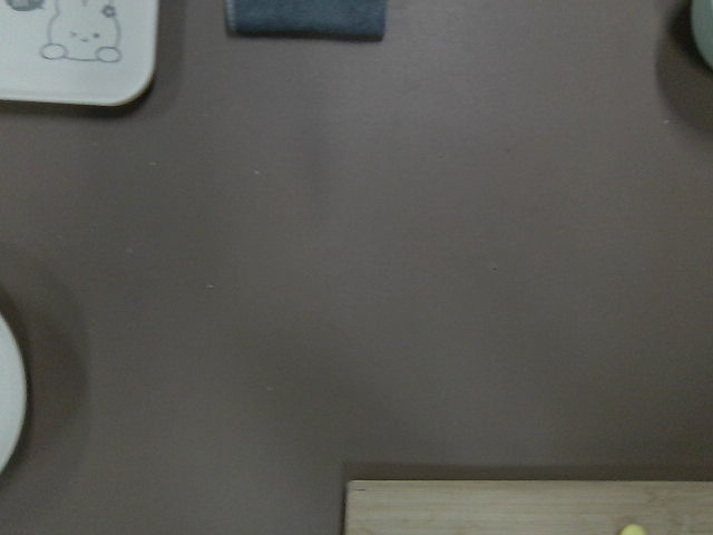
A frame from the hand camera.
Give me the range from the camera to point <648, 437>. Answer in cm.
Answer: 41.8cm
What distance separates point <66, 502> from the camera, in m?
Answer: 0.393m
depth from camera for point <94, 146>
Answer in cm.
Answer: 39.4cm
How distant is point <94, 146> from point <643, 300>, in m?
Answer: 0.450m
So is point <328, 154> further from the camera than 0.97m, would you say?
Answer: No
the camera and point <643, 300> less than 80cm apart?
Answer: Yes
